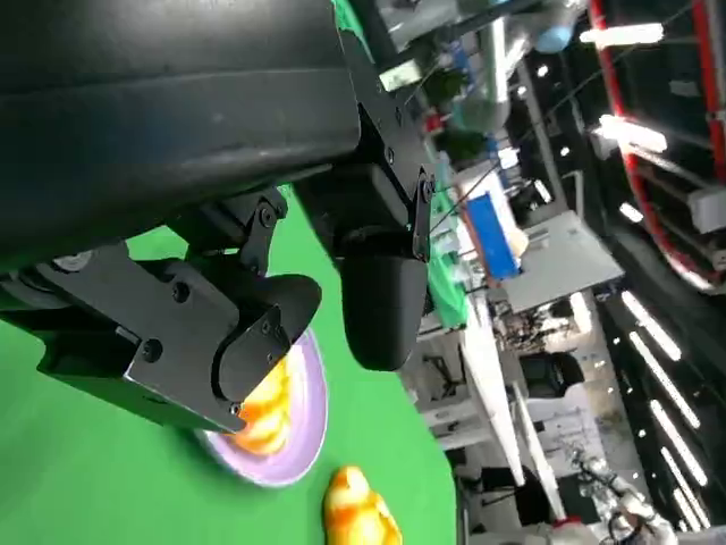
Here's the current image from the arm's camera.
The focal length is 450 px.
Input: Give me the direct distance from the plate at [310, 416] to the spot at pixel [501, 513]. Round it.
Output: about 3.2 m
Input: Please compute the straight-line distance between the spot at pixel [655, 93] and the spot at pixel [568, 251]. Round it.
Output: about 4.4 m
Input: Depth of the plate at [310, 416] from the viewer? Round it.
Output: about 0.4 m
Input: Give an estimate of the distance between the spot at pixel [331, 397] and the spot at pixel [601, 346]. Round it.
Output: about 5.6 m
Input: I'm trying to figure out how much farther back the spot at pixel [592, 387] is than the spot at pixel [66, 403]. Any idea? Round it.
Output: about 5.0 m
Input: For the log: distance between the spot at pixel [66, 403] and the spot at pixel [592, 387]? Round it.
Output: about 5.9 m
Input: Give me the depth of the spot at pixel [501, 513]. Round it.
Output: about 3.1 m
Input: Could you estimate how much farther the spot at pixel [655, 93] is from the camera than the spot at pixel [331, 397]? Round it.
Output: about 4.2 m
